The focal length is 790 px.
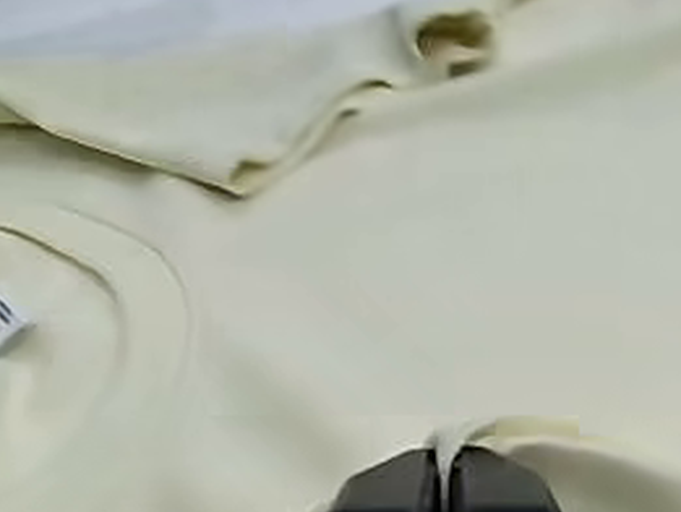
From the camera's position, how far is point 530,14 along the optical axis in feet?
1.126

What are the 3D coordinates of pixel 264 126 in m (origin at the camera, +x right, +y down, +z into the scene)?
(-0.025, -0.043, 0.299)

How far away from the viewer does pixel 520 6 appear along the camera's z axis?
1.148 ft

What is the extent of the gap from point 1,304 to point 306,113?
12.1cm

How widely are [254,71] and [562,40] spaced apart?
0.393ft

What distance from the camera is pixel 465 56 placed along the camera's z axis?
0.320 metres

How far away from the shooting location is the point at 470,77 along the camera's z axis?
1.018ft

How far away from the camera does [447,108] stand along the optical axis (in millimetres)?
298

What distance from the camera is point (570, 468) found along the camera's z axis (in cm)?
12.1

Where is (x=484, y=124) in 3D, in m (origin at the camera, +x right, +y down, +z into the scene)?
(0.051, -0.045, 0.288)

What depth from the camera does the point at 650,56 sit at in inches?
11.78

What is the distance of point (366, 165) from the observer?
28.1 centimetres

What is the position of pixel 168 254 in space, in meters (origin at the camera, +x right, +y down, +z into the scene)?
(-0.051, 0.001, 0.255)

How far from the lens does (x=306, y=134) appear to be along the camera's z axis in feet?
0.958
